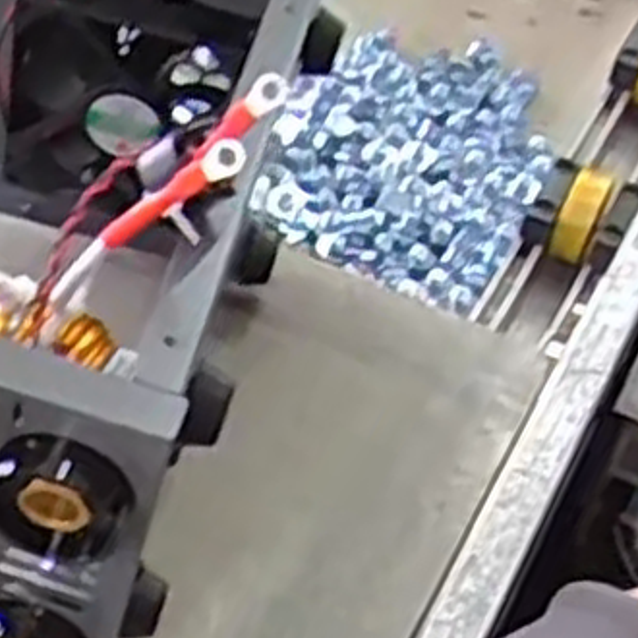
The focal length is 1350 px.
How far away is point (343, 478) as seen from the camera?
1.662 ft

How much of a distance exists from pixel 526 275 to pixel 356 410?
0.512ft

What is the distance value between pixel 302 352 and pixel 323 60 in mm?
131

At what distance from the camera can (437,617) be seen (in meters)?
0.469

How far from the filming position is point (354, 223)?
69.4 cm

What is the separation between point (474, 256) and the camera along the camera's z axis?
26.94 inches

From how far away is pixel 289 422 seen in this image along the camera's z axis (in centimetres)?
53.3

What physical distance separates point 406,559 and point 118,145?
7.56 inches

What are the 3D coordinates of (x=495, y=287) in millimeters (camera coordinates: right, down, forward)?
(86, -15, 670)

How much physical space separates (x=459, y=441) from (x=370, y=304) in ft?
0.261

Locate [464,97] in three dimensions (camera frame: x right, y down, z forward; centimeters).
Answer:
(8.1, -12.2, 77.0)

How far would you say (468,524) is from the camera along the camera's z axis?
0.502 meters

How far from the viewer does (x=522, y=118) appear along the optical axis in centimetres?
75.7

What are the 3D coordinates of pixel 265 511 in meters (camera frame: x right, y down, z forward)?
(-0.020, 0.071, 0.494)

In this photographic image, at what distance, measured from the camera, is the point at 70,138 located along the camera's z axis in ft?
1.752

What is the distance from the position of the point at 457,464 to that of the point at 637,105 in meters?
0.308

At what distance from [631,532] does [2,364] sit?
68.7cm

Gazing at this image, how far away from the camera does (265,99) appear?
35.0 cm
